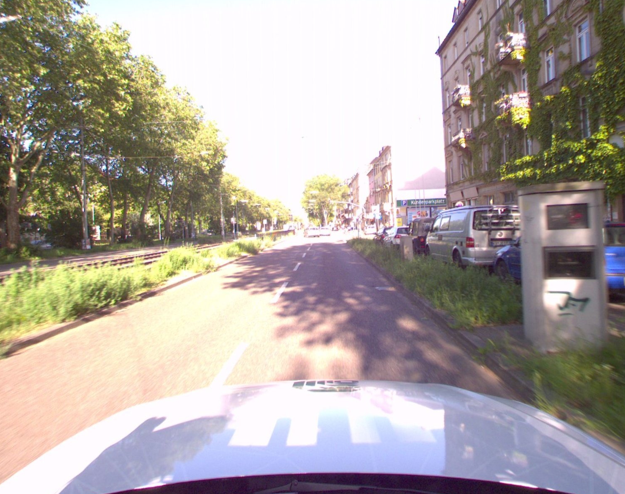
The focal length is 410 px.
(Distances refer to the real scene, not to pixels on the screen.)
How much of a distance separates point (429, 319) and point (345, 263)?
10404mm

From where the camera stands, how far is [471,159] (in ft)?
105

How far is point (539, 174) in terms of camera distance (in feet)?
71.1

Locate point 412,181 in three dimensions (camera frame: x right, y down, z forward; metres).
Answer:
(15.98, -10.37, 63.97)

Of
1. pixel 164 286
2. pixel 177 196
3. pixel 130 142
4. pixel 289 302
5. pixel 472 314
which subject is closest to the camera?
pixel 472 314

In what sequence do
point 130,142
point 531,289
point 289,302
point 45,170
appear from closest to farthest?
point 531,289, point 289,302, point 130,142, point 45,170

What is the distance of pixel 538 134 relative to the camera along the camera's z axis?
71.6 ft

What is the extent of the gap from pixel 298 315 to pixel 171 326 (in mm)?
2077

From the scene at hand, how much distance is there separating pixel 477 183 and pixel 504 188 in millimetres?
4360

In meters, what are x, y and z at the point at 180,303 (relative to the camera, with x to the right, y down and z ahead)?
(-2.71, 1.12, 8.47)

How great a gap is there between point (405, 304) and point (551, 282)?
13.1 ft

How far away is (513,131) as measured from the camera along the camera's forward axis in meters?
24.7

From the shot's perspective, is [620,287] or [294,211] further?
[294,211]

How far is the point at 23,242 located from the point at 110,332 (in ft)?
90.1

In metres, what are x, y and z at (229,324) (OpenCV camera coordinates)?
(-1.30, 1.20, 6.51)

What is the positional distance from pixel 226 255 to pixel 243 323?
463 inches

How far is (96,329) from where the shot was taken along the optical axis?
6311 millimetres

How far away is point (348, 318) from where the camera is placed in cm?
690

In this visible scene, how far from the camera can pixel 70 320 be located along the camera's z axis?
6.53 meters

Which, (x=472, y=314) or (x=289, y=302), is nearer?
(x=472, y=314)

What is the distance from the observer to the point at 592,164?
17595 millimetres

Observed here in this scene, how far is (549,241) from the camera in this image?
427 centimetres
